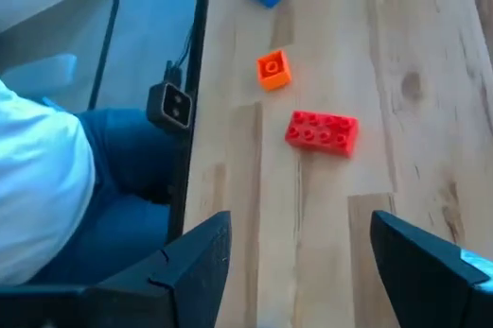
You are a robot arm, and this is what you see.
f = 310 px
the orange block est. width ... 3.6 cm.
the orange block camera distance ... 33.9 cm.
